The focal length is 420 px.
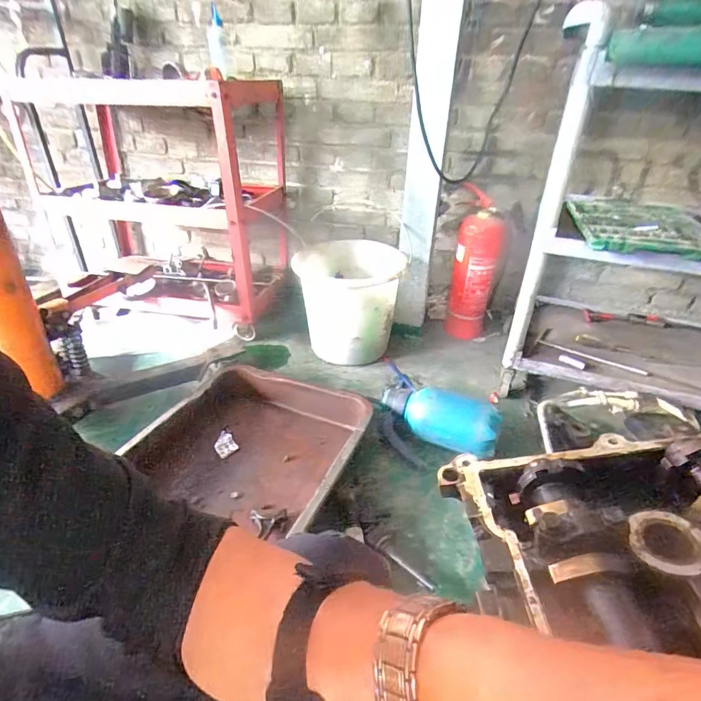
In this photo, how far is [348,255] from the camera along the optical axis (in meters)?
1.342

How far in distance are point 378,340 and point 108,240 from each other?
1.237 meters

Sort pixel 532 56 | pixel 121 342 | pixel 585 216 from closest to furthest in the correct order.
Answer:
pixel 585 216
pixel 532 56
pixel 121 342

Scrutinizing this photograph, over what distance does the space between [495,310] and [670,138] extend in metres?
0.662

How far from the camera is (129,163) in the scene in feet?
4.868

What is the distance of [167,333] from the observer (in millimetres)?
1414

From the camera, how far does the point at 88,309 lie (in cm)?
135.3

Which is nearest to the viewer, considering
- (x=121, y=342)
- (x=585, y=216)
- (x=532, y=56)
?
(x=585, y=216)

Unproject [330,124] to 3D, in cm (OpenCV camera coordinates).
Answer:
(-6.1, -69.5, 130.2)

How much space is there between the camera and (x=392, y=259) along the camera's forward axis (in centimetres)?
135.1

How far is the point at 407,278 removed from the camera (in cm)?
135.9

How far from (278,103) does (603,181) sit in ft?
3.254

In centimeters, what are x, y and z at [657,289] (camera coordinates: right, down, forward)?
(101.5, -20.3, 140.0)

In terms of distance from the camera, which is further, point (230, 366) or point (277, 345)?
point (277, 345)

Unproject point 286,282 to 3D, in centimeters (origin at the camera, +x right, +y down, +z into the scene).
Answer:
(-22.6, -24.0, 149.4)

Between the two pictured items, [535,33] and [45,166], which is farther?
[45,166]

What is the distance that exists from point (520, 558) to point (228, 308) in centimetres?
121.5

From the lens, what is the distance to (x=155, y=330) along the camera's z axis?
1.405 meters

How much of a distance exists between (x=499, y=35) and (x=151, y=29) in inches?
36.67

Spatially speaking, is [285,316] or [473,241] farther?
[285,316]

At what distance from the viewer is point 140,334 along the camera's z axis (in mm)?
1412

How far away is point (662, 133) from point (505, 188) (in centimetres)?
42.0

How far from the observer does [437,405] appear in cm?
100.2
